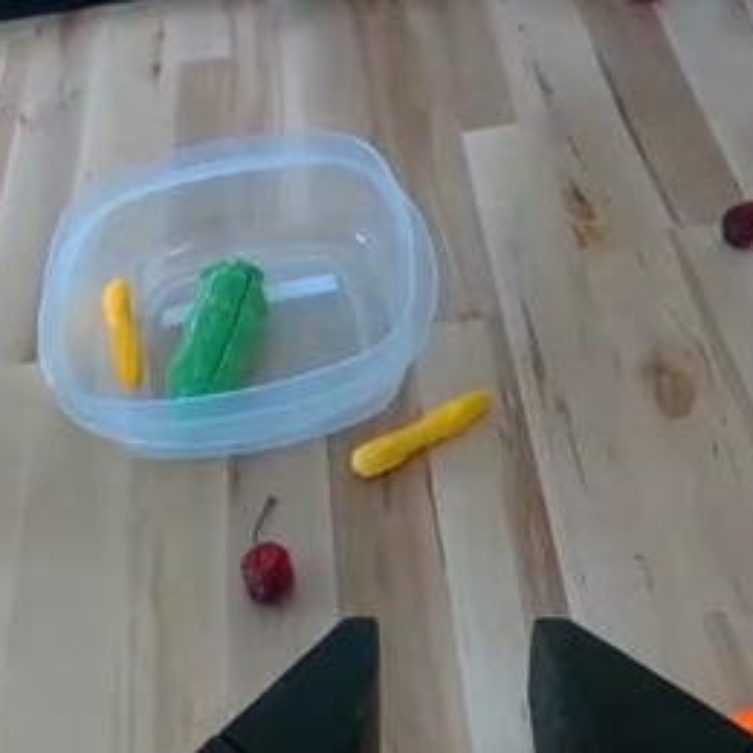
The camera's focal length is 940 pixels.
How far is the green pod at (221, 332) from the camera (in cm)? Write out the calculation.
Real size ≈ 3.5 cm
Edge pixels: (186, 321), (258, 344)
Size in the image = √((258 - 186)² + (344 - 321)²) = 76 px
Depth = focal length × real size / size in the image = 940 × 3.5 / 76 = 43.3 cm
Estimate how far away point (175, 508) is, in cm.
40.5
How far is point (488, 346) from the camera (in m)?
0.44
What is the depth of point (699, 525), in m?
0.37
